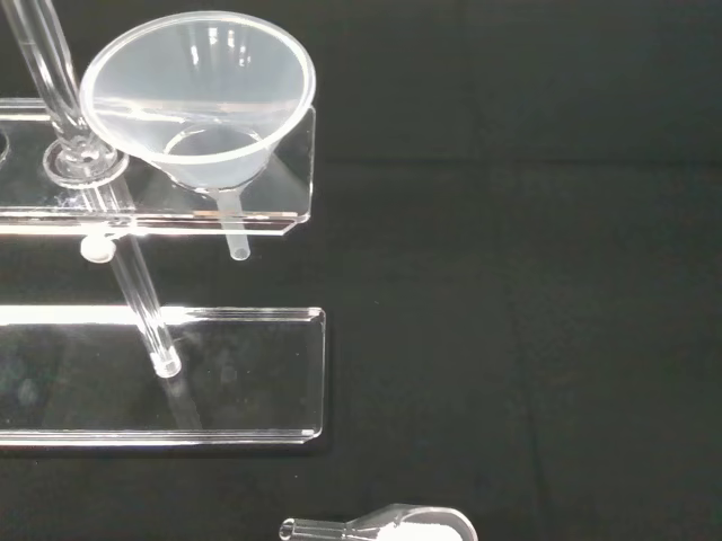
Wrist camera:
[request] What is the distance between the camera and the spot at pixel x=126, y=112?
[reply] In camera coordinates, the spot at pixel x=126, y=112 has a depth of 27.9 centimeters.
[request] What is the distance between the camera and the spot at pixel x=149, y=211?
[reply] In camera coordinates, the spot at pixel x=149, y=211 has a depth of 28.9 centimeters.
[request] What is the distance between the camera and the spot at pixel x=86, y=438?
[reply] In camera coordinates, the spot at pixel x=86, y=438 has a depth of 41.7 centimeters.
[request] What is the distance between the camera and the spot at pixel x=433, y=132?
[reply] In camera coordinates, the spot at pixel x=433, y=132 has a depth of 60.5 centimeters.
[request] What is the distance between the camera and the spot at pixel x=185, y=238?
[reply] In camera coordinates, the spot at pixel x=185, y=238 has a depth of 51.9 centimeters.
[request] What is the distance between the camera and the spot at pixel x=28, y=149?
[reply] In camera coordinates, the spot at pixel x=28, y=149 has a depth of 30.6 centimeters.
